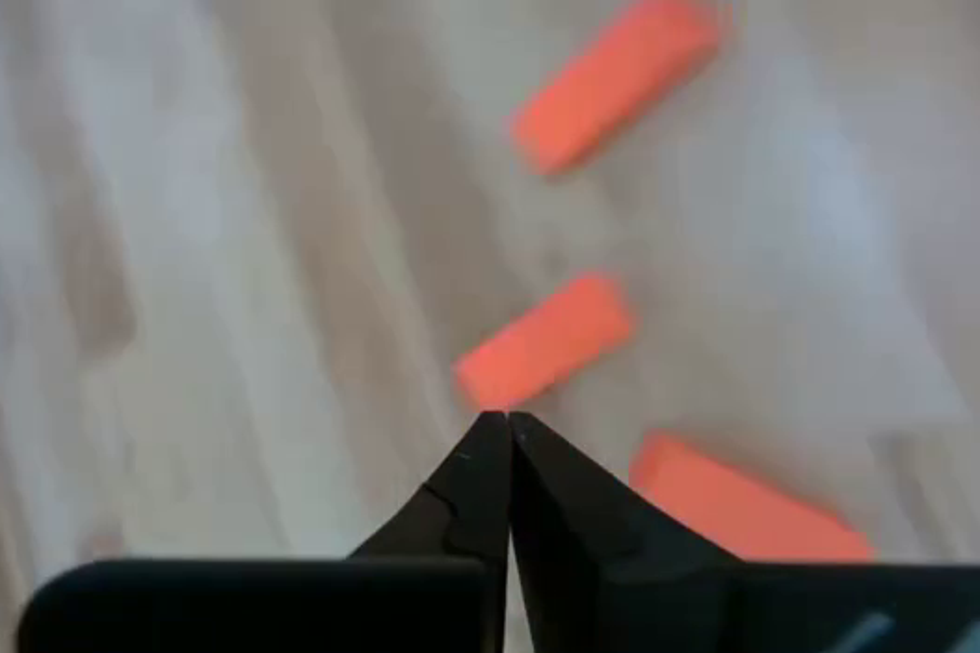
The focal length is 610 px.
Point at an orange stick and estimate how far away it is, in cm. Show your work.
Location: (659, 41)
Opposite edges: (590, 47), (636, 108)
Size in pixels = √((636 - 590)² + (108 - 47)²) = 76 px
Real size ≈ 2.1 cm
Depth = focal length × real size / size in pixels = 610 × 2.1 / 76 = 16.9 cm
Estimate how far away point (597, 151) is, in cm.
17.9
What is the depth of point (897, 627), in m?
0.035
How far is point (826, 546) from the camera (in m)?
0.159
